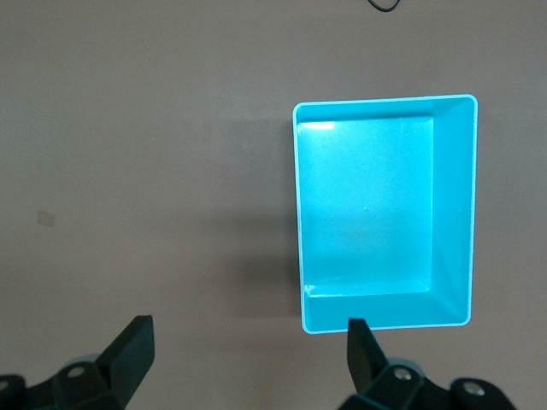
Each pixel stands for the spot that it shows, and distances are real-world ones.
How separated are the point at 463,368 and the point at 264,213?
452 millimetres

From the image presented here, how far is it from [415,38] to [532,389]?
64.4cm

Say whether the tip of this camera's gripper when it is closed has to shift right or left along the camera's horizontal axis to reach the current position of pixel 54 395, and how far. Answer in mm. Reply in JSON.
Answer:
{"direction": "left", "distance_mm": 55}

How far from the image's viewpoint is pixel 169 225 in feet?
1.810

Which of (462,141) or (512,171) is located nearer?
(462,141)

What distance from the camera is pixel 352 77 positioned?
52.1 centimetres

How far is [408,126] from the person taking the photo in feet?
1.738

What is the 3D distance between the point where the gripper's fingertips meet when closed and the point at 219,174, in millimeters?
402

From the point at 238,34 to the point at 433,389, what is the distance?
53.3 cm

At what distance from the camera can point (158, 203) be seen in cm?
54.7

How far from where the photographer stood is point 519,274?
0.563 metres

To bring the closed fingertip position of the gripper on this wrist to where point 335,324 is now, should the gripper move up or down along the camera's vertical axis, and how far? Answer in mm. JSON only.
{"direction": "down", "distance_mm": 113}

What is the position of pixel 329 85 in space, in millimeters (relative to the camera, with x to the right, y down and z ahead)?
(85, -191, 523)

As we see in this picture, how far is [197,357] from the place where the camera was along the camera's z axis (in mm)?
583

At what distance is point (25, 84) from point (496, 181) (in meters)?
0.779

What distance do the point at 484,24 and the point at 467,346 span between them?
53.7 cm

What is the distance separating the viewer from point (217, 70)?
1.705 ft

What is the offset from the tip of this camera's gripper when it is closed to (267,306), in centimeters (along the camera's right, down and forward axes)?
(-0.2, 11.3, 40.6)

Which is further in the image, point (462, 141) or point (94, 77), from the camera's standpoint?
point (94, 77)

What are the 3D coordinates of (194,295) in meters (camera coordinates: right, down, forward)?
(-0.140, 0.153, 0.568)

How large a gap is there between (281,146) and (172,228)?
22.7 centimetres

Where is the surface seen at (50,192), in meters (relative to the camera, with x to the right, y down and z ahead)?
(-0.374, -0.023, 0.545)

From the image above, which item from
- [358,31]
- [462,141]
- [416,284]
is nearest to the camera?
[462,141]

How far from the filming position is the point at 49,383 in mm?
105

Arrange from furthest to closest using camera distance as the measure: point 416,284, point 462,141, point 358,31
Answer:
point 416,284, point 358,31, point 462,141

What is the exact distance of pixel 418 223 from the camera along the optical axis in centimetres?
55.0
